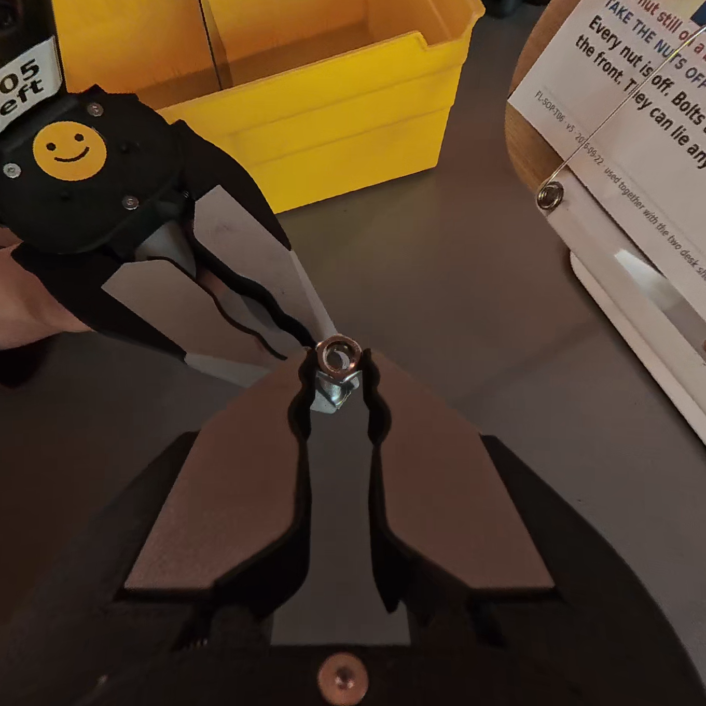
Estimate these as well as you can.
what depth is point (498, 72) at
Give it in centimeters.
37.0 cm
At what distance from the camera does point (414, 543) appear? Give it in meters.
0.068 m
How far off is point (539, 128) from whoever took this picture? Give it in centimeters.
21.0 cm
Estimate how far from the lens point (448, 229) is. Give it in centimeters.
31.0 cm
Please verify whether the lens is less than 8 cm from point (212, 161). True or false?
false
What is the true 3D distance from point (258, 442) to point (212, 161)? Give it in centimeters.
14.2 cm
